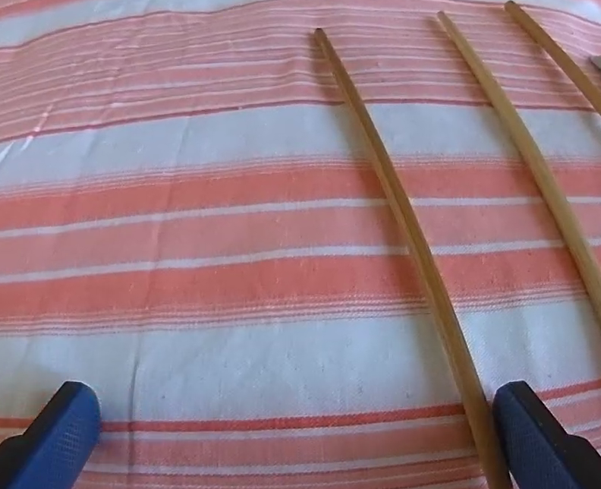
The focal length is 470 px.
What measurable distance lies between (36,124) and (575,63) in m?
0.232

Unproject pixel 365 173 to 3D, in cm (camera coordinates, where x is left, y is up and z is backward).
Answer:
(-2.0, 2.2, -14.5)

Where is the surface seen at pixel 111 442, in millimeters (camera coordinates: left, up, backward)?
(46, -48, -101)

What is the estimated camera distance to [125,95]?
0.550 feet

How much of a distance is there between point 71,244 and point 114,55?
0.099 meters

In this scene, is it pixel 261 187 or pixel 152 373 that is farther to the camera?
pixel 261 187

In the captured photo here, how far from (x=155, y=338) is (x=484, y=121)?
13.3cm

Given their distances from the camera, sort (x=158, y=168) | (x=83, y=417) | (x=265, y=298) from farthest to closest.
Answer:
1. (x=158, y=168)
2. (x=265, y=298)
3. (x=83, y=417)

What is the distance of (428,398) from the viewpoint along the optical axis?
0.108m

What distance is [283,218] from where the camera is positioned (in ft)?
0.447

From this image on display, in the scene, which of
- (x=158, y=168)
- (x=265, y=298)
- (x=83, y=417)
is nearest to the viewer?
(x=83, y=417)

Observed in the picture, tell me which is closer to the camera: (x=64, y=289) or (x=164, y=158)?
(x=64, y=289)

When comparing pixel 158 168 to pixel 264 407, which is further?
pixel 158 168

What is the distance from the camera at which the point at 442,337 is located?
11.6cm

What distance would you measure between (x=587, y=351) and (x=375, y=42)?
144 mm

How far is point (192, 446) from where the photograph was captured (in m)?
0.102

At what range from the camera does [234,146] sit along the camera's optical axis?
15.2cm

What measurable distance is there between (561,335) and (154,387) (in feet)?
0.362

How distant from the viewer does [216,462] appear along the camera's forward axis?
100 mm

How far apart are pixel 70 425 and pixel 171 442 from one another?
0.99 inches

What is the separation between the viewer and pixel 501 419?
0.100m

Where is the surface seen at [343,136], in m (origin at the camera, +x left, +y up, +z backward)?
(-0.014, 0.036, -0.154)

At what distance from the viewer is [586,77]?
0.552 ft
